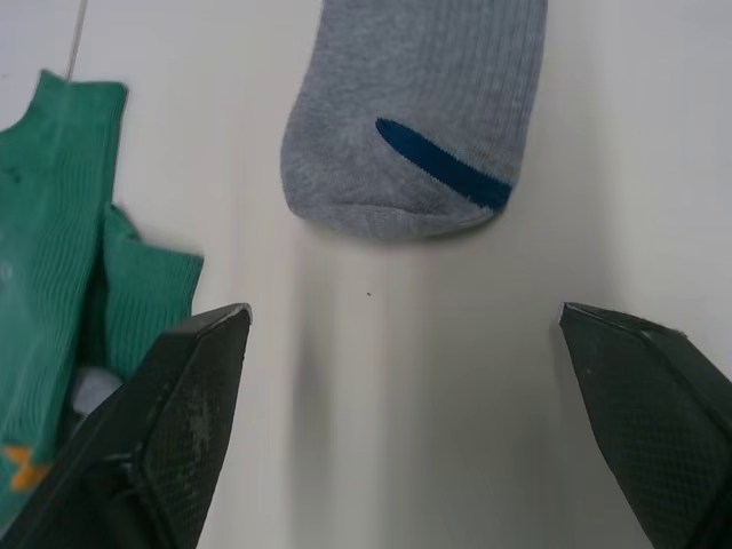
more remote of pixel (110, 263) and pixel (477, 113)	pixel (110, 263)
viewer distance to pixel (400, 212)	12.1 centimetres
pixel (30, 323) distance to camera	22.2 centimetres
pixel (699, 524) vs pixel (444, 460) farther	pixel (444, 460)
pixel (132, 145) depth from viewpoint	23.9 centimetres
